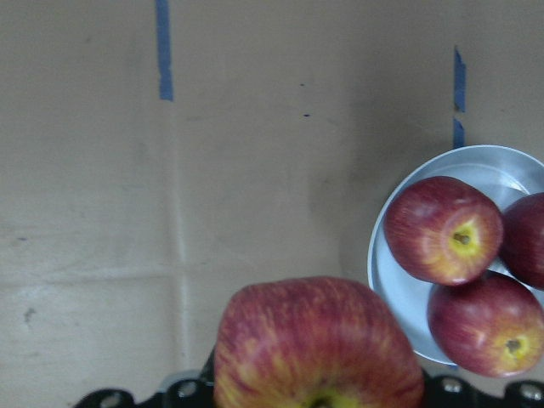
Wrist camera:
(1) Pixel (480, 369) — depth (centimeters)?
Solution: 28.3
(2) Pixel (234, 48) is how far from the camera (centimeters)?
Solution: 30.1
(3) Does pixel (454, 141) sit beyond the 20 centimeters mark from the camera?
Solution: Yes.
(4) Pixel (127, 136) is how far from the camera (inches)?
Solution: 11.9
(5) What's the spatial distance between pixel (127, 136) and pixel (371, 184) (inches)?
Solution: 7.7
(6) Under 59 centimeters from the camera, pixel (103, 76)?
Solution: Yes.
